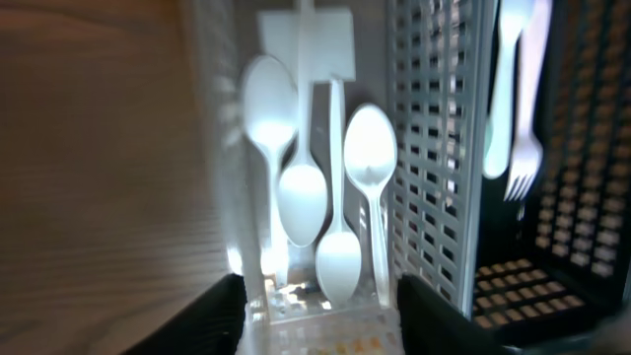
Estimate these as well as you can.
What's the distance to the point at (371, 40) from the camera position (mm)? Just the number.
217
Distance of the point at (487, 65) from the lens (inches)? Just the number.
5.6
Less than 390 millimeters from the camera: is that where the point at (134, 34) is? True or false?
true
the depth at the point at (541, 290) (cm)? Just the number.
23.7
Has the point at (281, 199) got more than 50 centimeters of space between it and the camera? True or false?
false
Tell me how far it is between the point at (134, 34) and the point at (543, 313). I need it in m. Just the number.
0.323
